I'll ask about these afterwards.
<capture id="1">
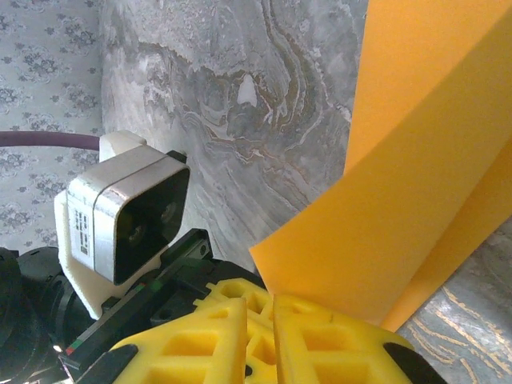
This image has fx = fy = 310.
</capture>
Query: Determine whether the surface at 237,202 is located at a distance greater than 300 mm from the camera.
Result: No
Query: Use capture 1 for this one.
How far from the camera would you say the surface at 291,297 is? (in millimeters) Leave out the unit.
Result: 87
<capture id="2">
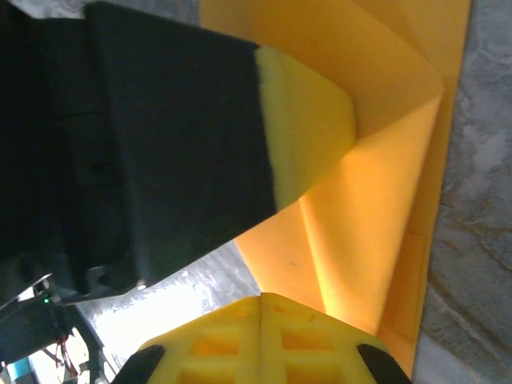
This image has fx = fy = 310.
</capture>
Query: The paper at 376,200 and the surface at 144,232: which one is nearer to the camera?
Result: surface at 144,232
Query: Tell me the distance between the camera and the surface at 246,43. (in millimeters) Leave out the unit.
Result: 63
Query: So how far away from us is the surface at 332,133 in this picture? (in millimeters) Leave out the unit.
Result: 81
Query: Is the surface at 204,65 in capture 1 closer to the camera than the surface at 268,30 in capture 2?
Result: No
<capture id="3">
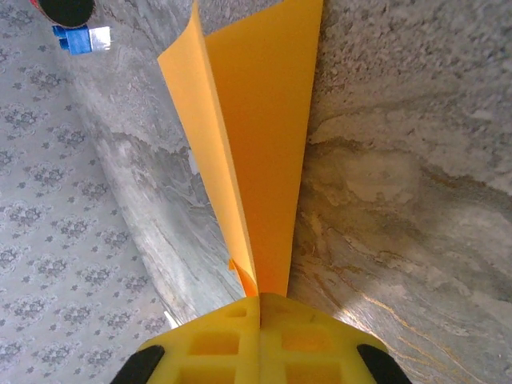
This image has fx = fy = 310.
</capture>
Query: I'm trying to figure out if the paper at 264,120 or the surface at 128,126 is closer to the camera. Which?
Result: paper at 264,120
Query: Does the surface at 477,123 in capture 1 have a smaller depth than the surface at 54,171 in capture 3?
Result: Yes
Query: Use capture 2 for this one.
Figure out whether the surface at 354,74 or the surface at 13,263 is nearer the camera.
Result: surface at 13,263
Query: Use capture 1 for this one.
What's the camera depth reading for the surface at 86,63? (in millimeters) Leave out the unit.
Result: 589
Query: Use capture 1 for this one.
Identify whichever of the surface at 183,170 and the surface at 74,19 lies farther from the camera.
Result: surface at 74,19
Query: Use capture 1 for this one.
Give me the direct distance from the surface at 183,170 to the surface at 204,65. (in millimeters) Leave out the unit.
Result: 135
